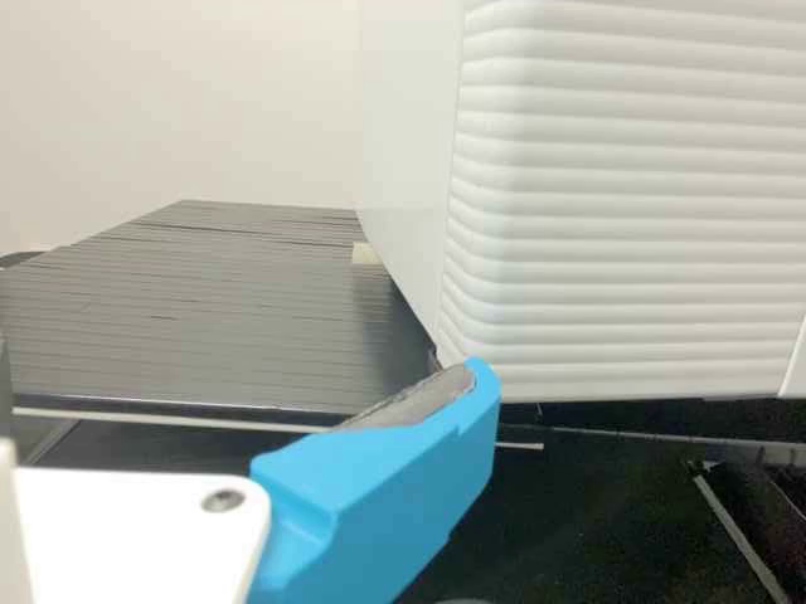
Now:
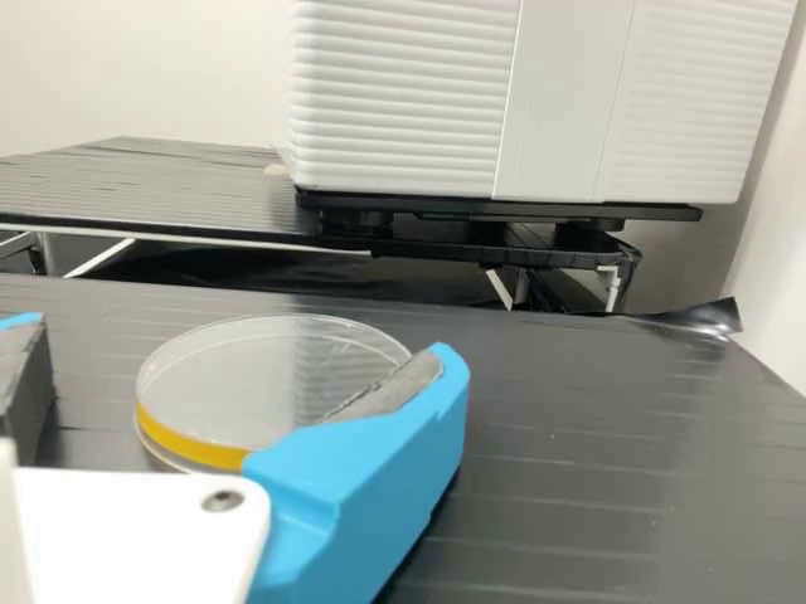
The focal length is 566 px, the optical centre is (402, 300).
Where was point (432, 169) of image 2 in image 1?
[687, 359]
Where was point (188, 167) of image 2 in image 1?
[263, 258]
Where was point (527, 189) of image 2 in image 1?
out of view
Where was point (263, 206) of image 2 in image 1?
[372, 343]
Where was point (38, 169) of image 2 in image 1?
[86, 273]
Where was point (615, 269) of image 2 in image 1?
out of view
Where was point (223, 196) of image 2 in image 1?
[316, 322]
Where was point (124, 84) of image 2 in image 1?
[185, 137]
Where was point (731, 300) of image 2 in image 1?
out of view
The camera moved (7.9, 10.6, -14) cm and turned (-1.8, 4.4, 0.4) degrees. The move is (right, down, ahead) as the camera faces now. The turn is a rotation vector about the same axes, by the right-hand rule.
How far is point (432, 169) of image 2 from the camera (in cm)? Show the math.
Match in image 1: (687, 359)
Lens distortion: small
Corrected for the turn = (687, 359) rotated by (1.8, -4.4, -0.4) degrees = (634, 338)
Parallax in x = 634 - 432 = 202 px
Pixels from centre = 634 - 402 = 232 px
Depth = (focal length * move right - pixels from centre * move ahead) / parallax = (566 * 7.9 - 232 * (-14)) / 202 = (4471.4 - (-3248)) / 202 = 7719.4 / 202 = 38.2 cm
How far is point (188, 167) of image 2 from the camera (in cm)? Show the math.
Match in image 1: (263, 258)
Lens distortion: small
Corrected for the turn = (263, 258) rotated by (1.8, -4.4, -0.4) degrees = (215, 240)
Parallax in y = 240 - 167 = 73 px
Pixels from centre = 240 - 300 = -60 px
Depth = (focal length * move down - pixels from centre * move ahead) / parallax = (566 * 10.6 - (-60) * (-14)) / 73 = (5999.6 - 840) / 73 = 5159.6 / 73 = 70.7 cm
